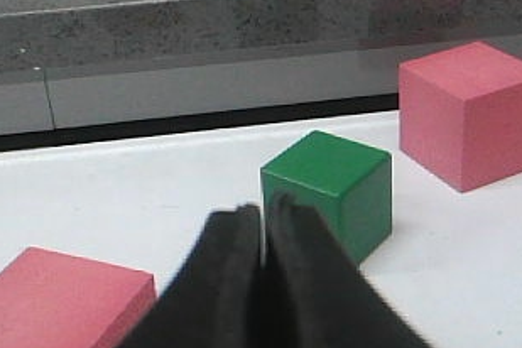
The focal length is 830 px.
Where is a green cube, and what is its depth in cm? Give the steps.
Location: (333, 174)
Edges: (284, 152), (391, 219)
Size in the image = √((391 − 284)² + (219 − 152)²) = 126 px
Physical size ≈ 6.6 cm
Distance from the camera = focal length × physical size / size in the image = 830 × 6.6 / 126 = 43.5 cm
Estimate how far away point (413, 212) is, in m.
0.456
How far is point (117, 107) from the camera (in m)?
0.560
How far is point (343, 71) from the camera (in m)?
0.557
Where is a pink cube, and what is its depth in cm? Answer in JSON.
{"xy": [54, 311], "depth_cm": 31.1}
